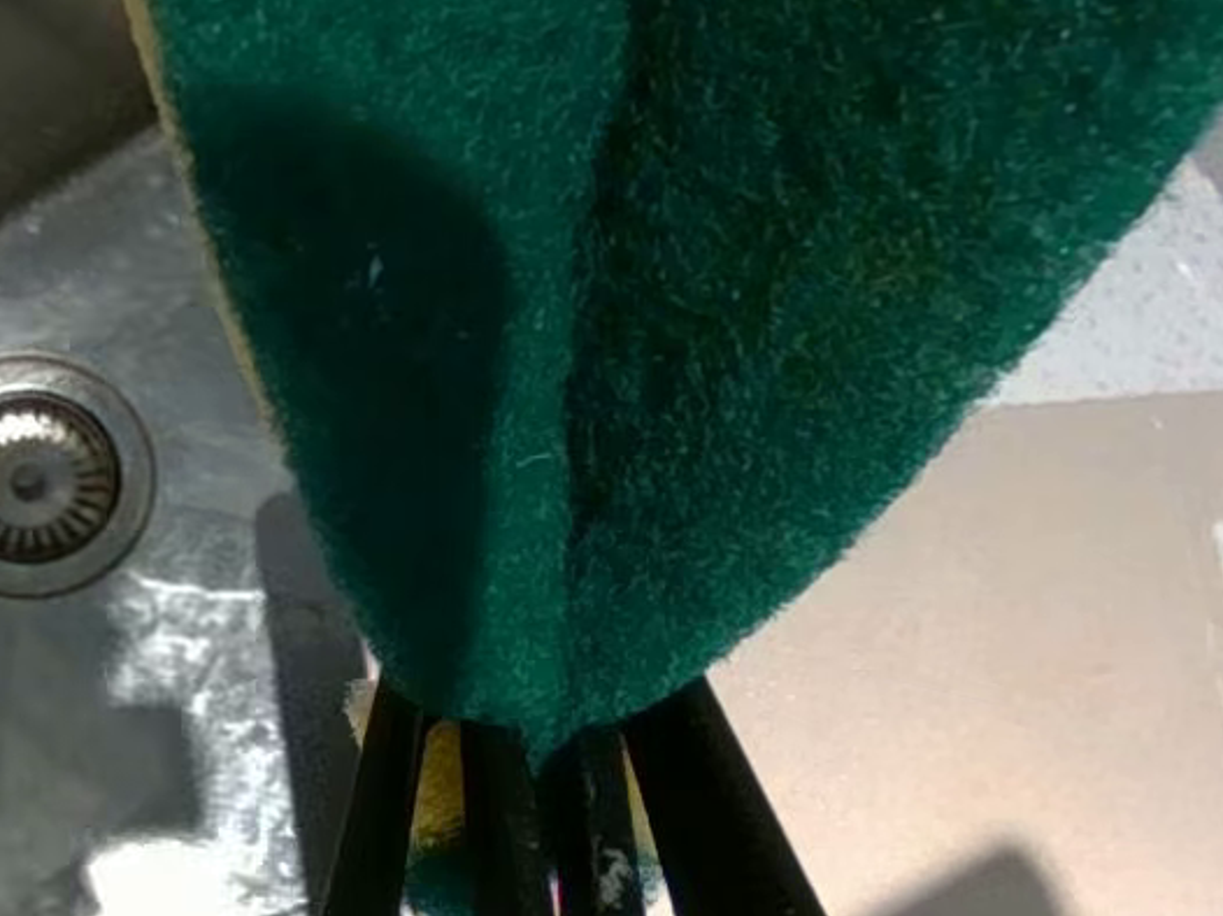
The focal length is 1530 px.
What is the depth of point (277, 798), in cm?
71.8
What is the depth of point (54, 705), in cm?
70.9
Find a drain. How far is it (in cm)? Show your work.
Pixel: (26, 463)
Endpoints: (25, 359), (25, 596)
Span in the image = 596 - 359 = 237 px
Real span: about 11.7 cm
Distance from the camera = focal length * real span / span in the image = 1530 * 11.7 / 237 = 75.5 cm
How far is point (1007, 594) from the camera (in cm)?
54.3
